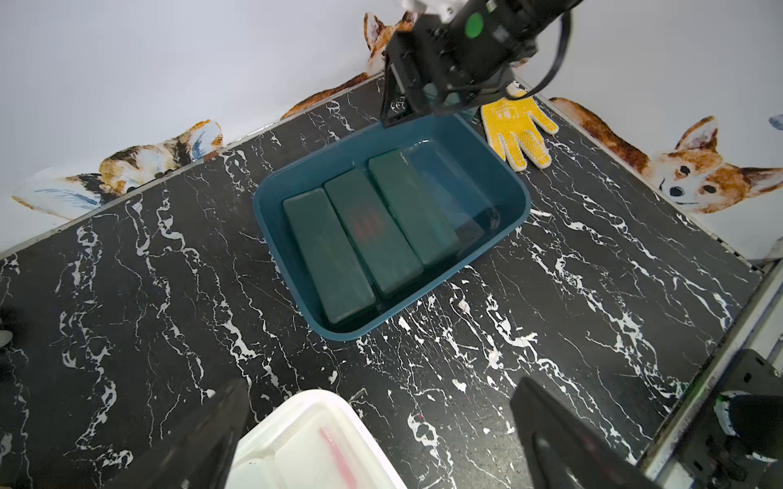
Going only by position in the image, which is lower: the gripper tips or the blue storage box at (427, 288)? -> the gripper tips
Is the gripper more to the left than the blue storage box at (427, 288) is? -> yes
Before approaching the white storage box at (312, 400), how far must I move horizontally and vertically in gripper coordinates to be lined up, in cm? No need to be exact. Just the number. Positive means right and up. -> [-7, -18]
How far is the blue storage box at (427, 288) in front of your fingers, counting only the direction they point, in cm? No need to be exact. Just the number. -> 21
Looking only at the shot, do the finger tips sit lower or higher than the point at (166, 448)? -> higher
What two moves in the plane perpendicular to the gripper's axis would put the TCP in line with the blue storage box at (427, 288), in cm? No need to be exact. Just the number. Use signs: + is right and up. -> [5, -11]
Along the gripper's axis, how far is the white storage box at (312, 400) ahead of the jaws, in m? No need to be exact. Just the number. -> 0.12
